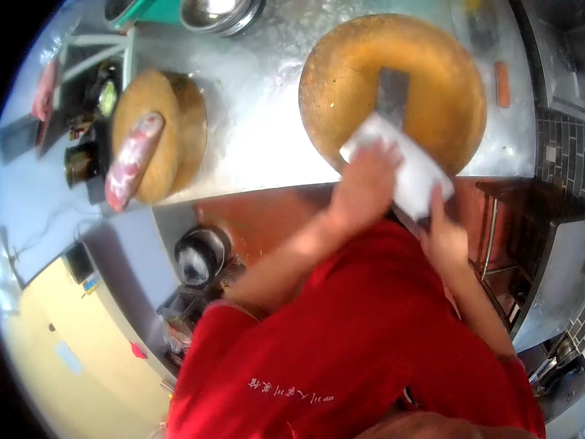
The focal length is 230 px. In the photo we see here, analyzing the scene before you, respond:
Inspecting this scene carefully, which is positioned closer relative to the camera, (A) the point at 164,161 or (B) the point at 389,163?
(B) the point at 389,163

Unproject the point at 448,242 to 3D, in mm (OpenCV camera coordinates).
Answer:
(268, 39, 322)

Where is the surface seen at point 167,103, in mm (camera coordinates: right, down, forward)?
(-328, -285, 451)

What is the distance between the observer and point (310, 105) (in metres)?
0.384

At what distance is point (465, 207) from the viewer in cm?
119.4

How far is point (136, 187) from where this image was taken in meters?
0.568

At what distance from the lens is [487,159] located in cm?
35.9

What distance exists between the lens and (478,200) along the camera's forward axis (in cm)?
110.6

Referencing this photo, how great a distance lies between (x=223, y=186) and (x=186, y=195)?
160 mm

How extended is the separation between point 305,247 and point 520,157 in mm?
559

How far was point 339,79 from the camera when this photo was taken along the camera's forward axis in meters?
0.348

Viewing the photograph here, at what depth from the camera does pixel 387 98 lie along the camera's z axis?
31.5 centimetres

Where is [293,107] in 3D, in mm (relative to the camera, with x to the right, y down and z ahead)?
(-5, -255, 474)

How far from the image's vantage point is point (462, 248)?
0.316 m

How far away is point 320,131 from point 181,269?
1.519 m

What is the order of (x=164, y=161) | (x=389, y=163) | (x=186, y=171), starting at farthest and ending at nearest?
(x=186, y=171) → (x=164, y=161) → (x=389, y=163)

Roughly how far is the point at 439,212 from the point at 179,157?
58.4cm

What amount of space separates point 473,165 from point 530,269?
1.359m

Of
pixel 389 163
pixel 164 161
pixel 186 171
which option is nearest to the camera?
pixel 389 163

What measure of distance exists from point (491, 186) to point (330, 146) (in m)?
1.275

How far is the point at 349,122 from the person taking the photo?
37.5 centimetres
